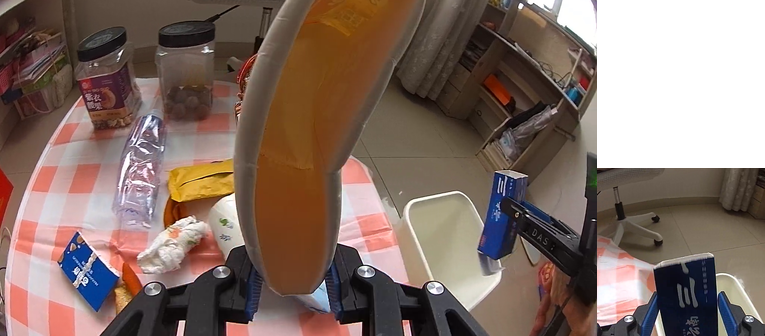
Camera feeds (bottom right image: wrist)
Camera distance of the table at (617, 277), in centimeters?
Estimated at 31cm.

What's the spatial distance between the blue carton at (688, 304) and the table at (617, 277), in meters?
Somewhere around 0.27m.

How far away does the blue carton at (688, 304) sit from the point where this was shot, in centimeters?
Maybe 10cm.

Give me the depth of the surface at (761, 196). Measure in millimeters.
Approximately 1041mm.

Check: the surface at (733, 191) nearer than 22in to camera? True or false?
false

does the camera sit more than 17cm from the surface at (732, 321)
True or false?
false

